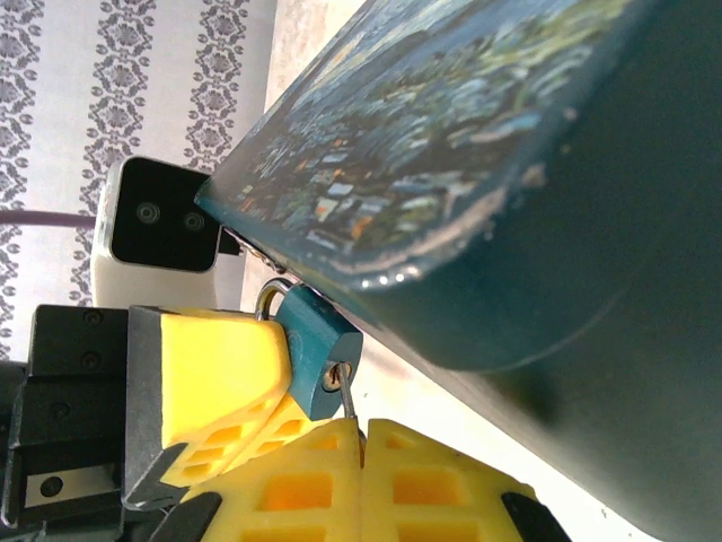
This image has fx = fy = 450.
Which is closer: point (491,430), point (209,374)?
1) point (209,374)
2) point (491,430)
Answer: 1
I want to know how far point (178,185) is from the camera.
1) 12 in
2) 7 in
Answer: 2
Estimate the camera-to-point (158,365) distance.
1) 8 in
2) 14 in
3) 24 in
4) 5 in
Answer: 4
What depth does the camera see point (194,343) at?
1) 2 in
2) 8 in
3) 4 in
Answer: 3
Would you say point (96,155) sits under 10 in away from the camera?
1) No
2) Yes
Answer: 1
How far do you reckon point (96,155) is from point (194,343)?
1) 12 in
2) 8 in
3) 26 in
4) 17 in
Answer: 3
